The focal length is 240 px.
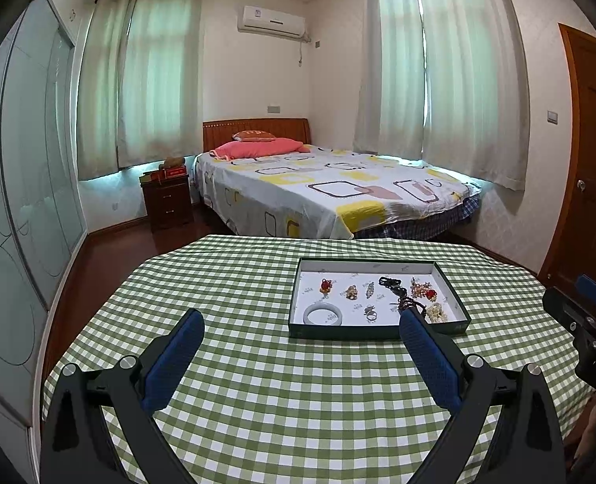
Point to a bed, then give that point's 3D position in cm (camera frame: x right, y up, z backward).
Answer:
(326, 187), at (11.8, 22.9, -99.1)

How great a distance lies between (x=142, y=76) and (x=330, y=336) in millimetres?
2602

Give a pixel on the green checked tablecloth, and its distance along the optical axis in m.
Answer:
[263, 383], 0.301 m

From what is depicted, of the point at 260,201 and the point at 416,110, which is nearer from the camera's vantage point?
the point at 260,201

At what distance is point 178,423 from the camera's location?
224 millimetres

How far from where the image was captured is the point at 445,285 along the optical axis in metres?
0.454

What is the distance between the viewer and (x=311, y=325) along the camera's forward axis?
1.188ft

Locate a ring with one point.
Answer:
(371, 314)

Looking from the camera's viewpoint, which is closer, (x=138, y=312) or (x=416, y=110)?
(x=138, y=312)

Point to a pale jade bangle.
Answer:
(323,315)

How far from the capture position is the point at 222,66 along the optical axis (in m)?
2.048

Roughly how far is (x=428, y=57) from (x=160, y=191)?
8.482 feet

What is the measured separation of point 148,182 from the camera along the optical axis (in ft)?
5.886

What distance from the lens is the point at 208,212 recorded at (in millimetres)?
2402

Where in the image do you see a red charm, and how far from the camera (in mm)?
(325, 285), 506 mm

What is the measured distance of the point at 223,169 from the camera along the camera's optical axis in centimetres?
158.8

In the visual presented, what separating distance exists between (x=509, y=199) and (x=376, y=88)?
4.940ft

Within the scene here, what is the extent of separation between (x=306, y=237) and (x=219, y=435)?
2.377 feet

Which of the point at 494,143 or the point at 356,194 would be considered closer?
the point at 356,194

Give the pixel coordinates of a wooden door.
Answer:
(589, 167)

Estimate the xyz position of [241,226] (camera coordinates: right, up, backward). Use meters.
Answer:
(-0.330, 0.089, -1.402)

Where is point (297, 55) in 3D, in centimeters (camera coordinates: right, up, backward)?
(-1.6, 237.1, -242.1)

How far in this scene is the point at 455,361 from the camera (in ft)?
0.215
